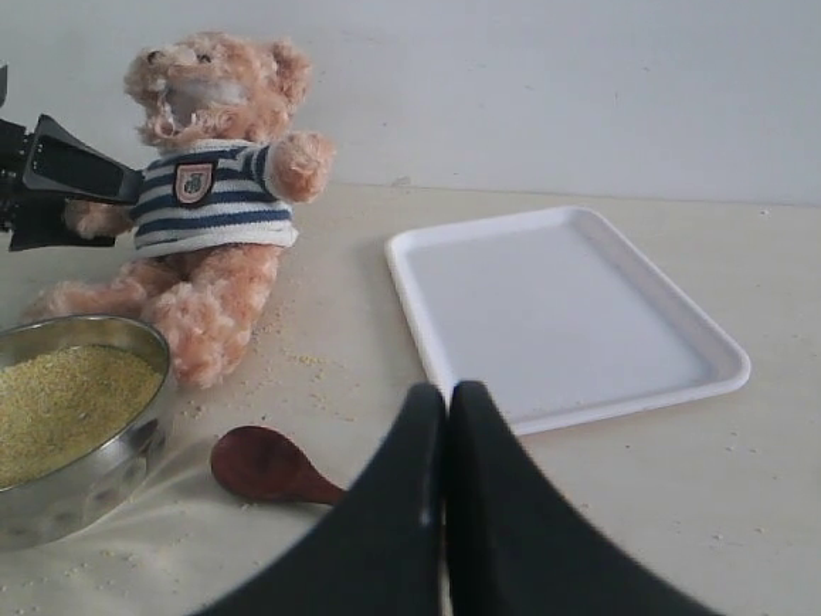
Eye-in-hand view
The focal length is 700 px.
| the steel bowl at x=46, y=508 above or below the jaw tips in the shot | below |
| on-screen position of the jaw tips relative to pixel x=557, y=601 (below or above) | above |
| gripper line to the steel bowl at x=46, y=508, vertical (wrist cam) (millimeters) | down by 145 |
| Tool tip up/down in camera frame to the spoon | down |
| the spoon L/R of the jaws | left |
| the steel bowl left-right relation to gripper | left |
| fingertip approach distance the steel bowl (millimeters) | 151 |
